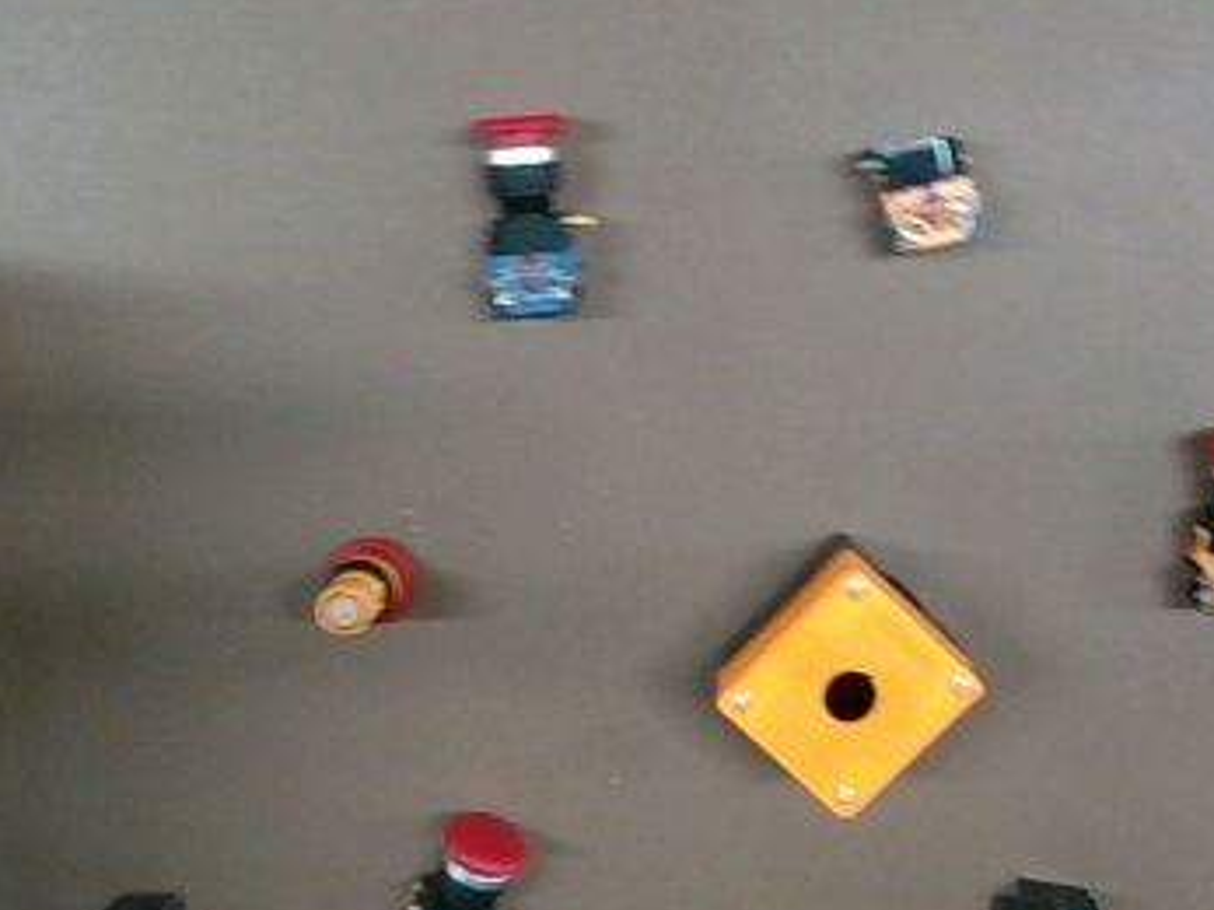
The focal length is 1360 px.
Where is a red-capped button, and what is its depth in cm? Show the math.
Pixel: (488, 845)
Edge pixels: (444, 836), (526, 856)
Span in pixels = sqrt((526 - 444)^2 + (856 - 836)^2) = 84 px
True span ≈ 3.6 cm
Depth = focal length * true span / span in pixels = 1360 * 3.6 / 84 = 58.3 cm
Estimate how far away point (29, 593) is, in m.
0.59
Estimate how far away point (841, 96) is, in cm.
54.3
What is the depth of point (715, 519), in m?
0.58
